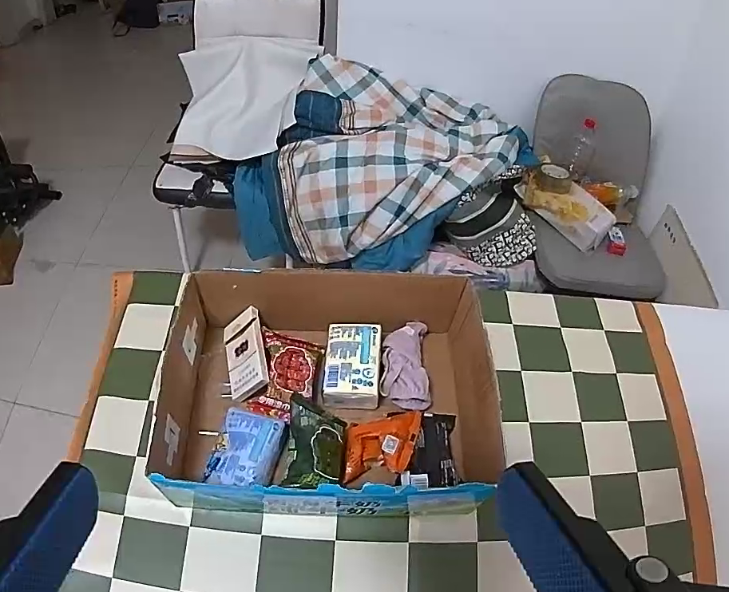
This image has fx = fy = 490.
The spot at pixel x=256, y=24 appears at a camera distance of 125.3 cm.
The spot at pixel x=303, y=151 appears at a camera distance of 114.0 cm.
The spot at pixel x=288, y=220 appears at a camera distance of 120.2 cm.
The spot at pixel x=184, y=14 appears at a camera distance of 303.0 cm.
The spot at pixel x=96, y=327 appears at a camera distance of 141.9 cm.
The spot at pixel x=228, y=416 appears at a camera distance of 50.8 cm.
